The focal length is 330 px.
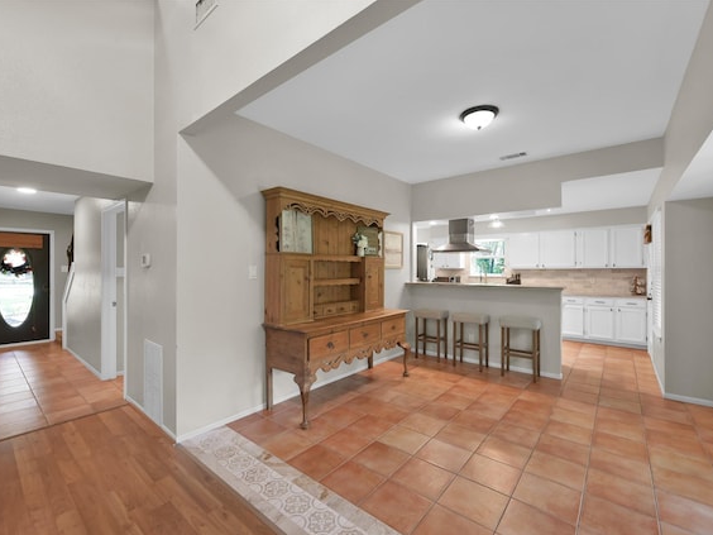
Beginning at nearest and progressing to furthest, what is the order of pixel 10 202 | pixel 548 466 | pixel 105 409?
pixel 548 466
pixel 105 409
pixel 10 202

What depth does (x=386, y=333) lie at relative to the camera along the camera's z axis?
12.6 ft

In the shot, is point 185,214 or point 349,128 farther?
point 349,128

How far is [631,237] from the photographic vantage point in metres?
5.79

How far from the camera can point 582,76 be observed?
2441 millimetres

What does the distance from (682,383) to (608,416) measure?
1.06m

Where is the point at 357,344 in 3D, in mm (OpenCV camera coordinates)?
(1, 797, 3398)

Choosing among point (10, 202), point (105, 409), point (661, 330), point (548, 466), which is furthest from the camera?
point (10, 202)

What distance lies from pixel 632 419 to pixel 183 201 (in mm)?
4293

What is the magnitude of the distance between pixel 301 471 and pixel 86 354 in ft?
13.3

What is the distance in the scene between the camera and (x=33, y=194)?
15.3ft

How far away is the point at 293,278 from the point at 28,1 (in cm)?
269

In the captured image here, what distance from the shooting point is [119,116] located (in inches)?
103

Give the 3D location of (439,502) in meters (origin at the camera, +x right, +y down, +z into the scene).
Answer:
(0.48, 1.36, 1.92)

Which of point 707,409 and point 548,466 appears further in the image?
point 707,409

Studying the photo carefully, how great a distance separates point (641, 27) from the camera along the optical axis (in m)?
1.96

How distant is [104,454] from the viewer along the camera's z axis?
7.78 feet

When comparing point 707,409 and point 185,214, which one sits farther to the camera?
point 707,409

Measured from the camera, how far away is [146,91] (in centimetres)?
276

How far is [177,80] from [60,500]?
291 cm

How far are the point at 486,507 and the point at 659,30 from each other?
116 inches

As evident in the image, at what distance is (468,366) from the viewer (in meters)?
4.53

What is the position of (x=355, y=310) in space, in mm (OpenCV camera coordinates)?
(-14, 526, 4019)
